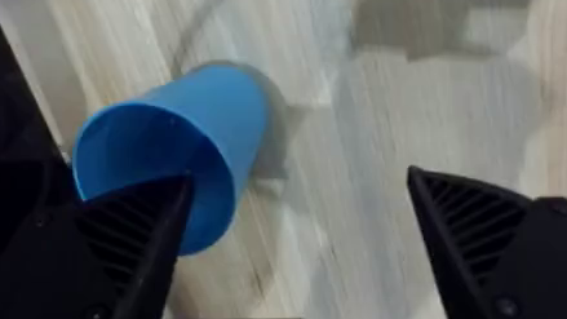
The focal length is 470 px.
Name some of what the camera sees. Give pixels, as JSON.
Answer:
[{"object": "blue cup", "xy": [176, 153]}]

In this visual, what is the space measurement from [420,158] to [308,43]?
0.096 metres

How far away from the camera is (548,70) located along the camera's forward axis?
0.245 m

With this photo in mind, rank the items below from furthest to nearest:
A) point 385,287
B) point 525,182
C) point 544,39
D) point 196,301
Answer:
point 196,301, point 385,287, point 525,182, point 544,39

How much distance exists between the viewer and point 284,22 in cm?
26.7

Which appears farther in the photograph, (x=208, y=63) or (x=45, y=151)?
(x=45, y=151)

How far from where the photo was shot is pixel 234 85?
0.825 feet

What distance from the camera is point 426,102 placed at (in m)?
0.267

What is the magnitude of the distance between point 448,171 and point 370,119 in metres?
0.056

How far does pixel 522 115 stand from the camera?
0.846ft

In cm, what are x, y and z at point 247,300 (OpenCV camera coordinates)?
(-2.7, 10.6, 35.9)

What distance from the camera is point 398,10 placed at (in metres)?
0.250

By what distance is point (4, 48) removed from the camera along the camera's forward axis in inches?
12.45

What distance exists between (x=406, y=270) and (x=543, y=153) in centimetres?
11.4

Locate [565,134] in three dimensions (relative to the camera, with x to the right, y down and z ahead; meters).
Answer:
(0.156, -0.014, 0.257)

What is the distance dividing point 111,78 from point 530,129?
0.838 ft

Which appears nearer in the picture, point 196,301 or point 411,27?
point 411,27

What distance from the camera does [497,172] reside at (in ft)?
0.900
